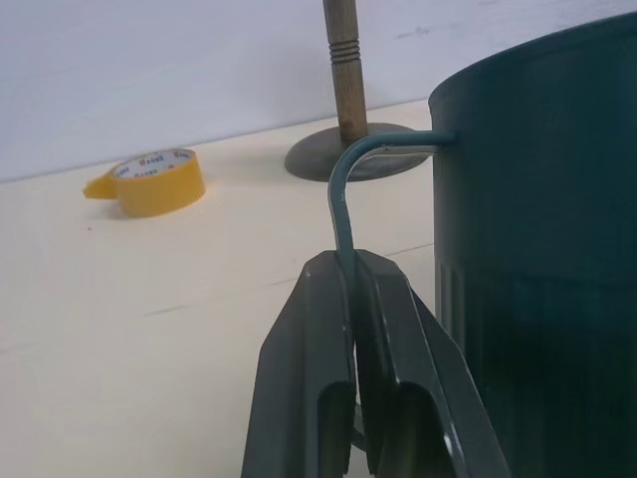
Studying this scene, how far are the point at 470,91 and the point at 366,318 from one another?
0.057 meters

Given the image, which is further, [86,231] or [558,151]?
[86,231]

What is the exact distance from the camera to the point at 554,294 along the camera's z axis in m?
0.078

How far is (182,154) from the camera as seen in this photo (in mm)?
379

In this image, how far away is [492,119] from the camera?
84 millimetres

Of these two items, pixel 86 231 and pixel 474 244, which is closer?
pixel 474 244

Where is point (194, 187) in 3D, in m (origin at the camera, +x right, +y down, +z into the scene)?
(-0.113, -0.049, 0.360)

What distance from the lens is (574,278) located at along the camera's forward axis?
76mm

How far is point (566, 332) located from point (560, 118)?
42mm

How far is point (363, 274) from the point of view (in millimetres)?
83

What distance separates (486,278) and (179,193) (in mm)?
310

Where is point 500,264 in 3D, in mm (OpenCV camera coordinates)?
(40, 5, 85)

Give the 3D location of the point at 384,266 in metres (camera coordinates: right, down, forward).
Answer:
(0.014, 0.006, 0.085)

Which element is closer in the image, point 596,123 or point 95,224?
point 596,123

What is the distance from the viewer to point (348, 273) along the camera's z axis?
8.8 centimetres

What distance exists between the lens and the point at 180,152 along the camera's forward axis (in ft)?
1.254

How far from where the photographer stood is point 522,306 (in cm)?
8.2

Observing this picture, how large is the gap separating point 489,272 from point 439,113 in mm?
42

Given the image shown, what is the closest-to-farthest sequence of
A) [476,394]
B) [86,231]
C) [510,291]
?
1. [476,394]
2. [510,291]
3. [86,231]

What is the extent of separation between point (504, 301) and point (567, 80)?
4.6 centimetres

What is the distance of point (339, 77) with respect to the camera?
0.379m

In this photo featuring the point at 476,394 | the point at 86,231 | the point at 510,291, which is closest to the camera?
the point at 476,394

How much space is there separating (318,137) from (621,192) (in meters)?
0.388
